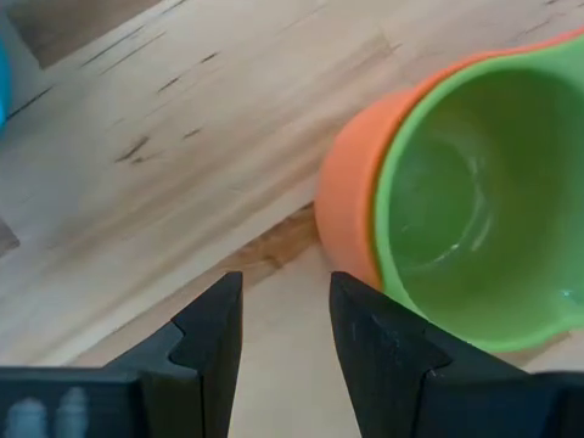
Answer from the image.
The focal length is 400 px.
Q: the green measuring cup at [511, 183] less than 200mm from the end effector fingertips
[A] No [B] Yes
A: B
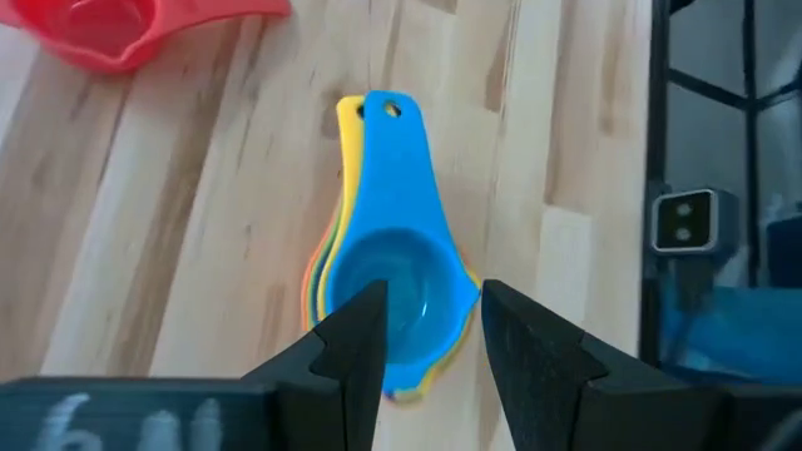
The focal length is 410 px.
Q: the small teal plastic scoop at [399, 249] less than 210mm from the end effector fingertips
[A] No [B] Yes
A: B
